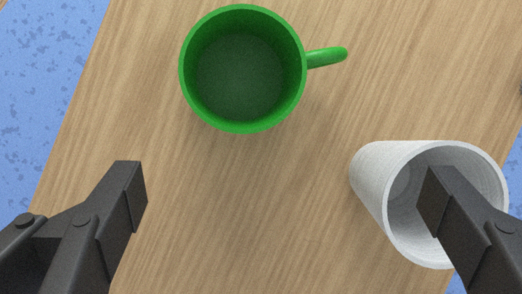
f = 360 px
In the gripper frame, the vertical correction needed to align with the cup at x=406, y=187 is 4.6 in down.
Looking at the surface at x=80, y=100 and the mug at x=246, y=68, the one closer to the robot's fingers is the mug at x=246, y=68.
Lining the jaws up with the surface at x=11, y=4 requires a translation of 8.0 in left and 0.9 in up.
